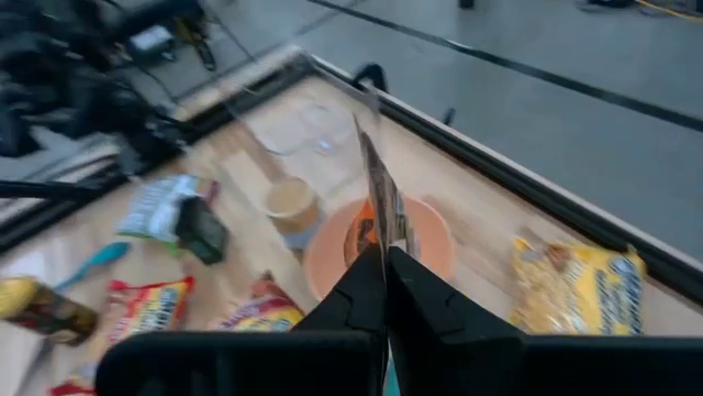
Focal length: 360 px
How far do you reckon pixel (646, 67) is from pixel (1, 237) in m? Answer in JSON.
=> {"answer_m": 2.61}
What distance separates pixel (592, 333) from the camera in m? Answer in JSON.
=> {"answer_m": 0.29}
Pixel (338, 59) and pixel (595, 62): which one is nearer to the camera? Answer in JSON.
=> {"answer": "pixel (595, 62)"}
